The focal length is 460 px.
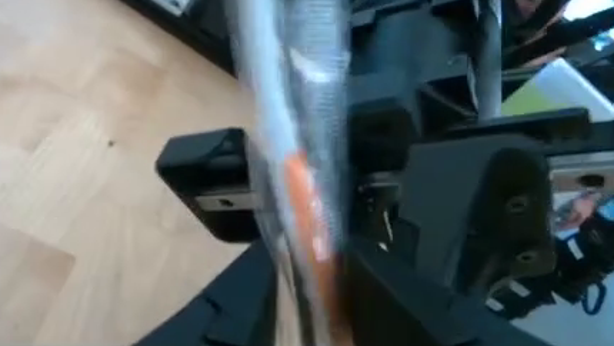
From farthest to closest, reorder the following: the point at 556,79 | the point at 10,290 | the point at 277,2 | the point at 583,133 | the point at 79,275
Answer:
the point at 556,79 → the point at 79,275 → the point at 10,290 → the point at 583,133 → the point at 277,2

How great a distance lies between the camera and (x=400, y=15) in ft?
0.555

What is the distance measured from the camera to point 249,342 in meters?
0.062

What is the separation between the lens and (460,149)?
0.121 metres

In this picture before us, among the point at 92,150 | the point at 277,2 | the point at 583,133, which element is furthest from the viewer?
the point at 92,150

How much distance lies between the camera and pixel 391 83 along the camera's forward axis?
0.145 metres

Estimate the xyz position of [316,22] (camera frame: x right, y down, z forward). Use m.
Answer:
(0.002, -0.032, 0.098)

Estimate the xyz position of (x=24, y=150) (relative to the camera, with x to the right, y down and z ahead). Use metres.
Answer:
(-0.158, -0.012, 0.244)

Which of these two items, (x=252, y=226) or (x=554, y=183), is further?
(x=252, y=226)

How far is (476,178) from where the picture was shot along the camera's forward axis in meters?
0.116

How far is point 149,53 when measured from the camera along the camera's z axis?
1.295 feet

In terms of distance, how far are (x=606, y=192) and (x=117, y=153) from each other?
259 mm

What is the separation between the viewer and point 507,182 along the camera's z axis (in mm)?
122

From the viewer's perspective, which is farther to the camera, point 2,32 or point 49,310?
point 2,32

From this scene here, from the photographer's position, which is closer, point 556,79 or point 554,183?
point 554,183

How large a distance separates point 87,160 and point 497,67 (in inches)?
8.95

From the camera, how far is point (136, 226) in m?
0.264

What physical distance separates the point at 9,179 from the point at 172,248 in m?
0.096

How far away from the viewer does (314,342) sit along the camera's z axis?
104mm

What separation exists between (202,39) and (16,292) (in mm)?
313

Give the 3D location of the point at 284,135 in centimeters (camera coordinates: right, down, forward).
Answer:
(-0.5, -0.8, 9.6)

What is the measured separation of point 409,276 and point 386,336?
1.1 cm

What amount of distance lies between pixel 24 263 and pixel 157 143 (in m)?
0.137
